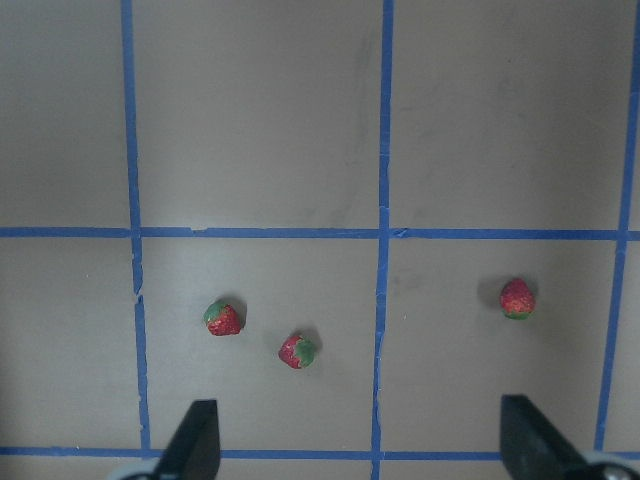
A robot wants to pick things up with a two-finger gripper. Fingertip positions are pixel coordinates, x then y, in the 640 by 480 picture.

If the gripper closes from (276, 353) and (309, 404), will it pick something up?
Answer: No

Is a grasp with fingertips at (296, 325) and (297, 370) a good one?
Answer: Yes

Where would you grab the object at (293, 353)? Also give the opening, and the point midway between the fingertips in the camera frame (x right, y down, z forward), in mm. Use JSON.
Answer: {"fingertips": [[292, 378], [301, 316]], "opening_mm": 66, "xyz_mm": [-24, 107, 467]}

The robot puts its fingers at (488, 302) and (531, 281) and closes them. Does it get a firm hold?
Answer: Yes

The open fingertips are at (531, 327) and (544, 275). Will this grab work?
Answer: No

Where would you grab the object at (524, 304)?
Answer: [[495, 321], [530, 272]]

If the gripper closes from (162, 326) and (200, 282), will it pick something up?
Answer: No

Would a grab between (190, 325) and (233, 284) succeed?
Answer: No

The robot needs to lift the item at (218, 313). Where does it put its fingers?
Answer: [[199, 301], [251, 332]]

